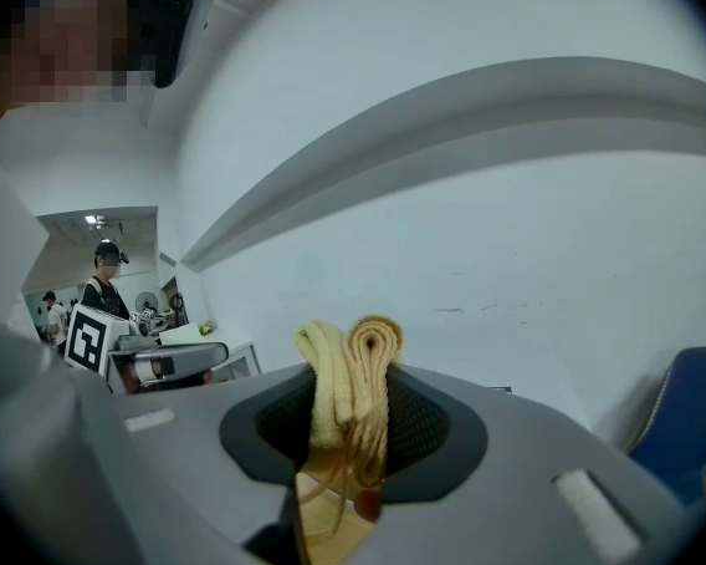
- the surface at [302, 376] observed depth (millimetres): 84
- distance from camera to the cloth seen at [354, 372] (millimetres): 87
- the surface at [284, 279] or the surface at [413, 182] in front: surface at [413, 182]
- depth of the surface at [241, 137] (millimetres): 603
- depth to the surface at [357, 375] (millimetres): 86
